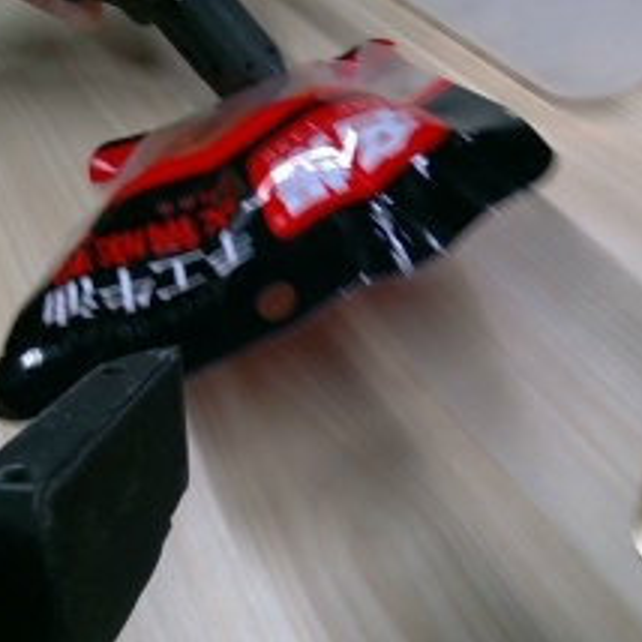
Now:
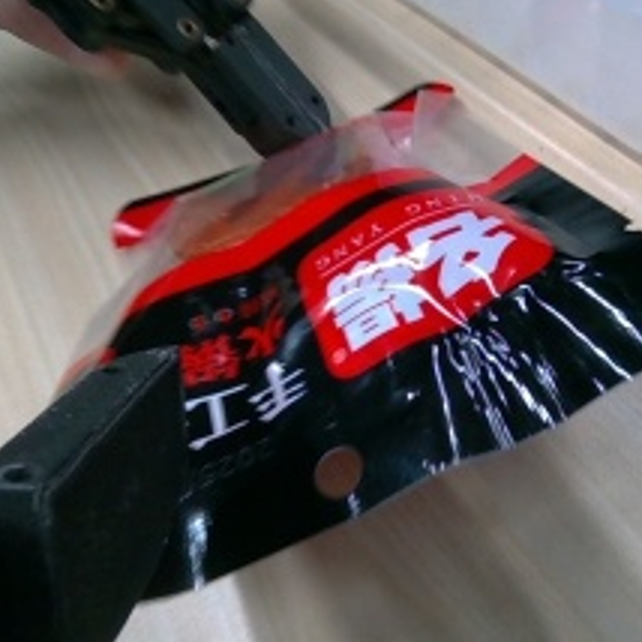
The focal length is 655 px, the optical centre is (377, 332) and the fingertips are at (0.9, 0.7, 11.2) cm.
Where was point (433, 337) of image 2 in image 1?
[354, 199]
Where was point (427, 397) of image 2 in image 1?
[347, 243]
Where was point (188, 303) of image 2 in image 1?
[155, 196]
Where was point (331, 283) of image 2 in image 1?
[274, 170]
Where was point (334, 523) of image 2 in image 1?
[268, 331]
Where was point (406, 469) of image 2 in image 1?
[329, 294]
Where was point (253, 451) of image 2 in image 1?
[209, 296]
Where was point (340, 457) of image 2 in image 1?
[278, 292]
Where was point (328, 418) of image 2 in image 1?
[270, 266]
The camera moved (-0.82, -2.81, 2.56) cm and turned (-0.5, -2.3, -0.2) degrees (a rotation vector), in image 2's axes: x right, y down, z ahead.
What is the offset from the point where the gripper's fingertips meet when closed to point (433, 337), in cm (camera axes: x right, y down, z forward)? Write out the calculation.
Match in image 1: (354, 199)
Lens distortion: small
Corrected for the turn = (354, 199) rotated by (0.5, 2.3, 0.2) degrees = (381, 193)
Parallax in y = 193 - 337 = -144 px
Pixels from centre = 193 - 332 = -139 px
Depth = (focal length * move down - pixels from centre * move ahead) / parallax = (655 * (-2.81) - (-139) * 2.56) / (-144) = (-1840.55 - (-355.84)) / (-144) = -1484.71 / (-144) = 10.3 cm
Right of the camera = (x - centre x) * depth / focal length = (433 - 377) * 10.3 / 655 = 0.9 cm
Down from the camera = (y - centre y) * depth / focal length = (337 - 332) * 10.3 / 655 = 0.1 cm
From the fingertips = (right, down, depth) - fingertips = (0.9, 0.1, 10.3) - (0.9, 0.7, 11.2) = (0.0, -0.6, -0.9) cm
Would the fingertips close on that exact spot? yes
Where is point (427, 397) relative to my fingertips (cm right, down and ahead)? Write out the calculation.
Match in image 1: (347, 243)
Lens distortion: small
Corrected for the turn = (347, 243) rotated by (0.5, 2.3, 0.2) degrees = (374, 237)
Parallax in y = 237 - 397 = -160 px
Pixels from centre = 237 - 332 = -95 px
Depth = (focal length * move down - pixels from centre * move ahead) / parallax = (655 * (-2.81) - (-95) * 2.56) / (-160) = (-1840.55 - (-243.2)) / (-160) = -1597.35 / (-160) = 10.0 cm
Right of the camera = (x - centre x) * depth / focal length = (427 - 377) * 10.0 / 655 = 0.8 cm
Down from the camera = (y - centre y) * depth / focal length = (397 - 332) * 10.0 / 655 = 1.0 cm
From the fingertips = (right, down, depth) - fingertips = (0.8, 1.0, 10.0) - (0.9, 0.7, 11.2) = (-0.1, 0.3, -1.2) cm
Would the fingertips close on that exact spot? yes
